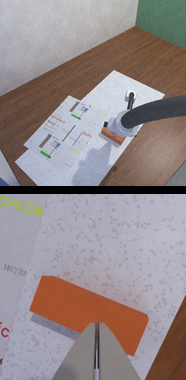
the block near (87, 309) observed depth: 7 inches
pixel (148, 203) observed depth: 8 inches
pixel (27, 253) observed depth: 9 inches
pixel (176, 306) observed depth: 8 inches
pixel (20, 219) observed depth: 9 inches
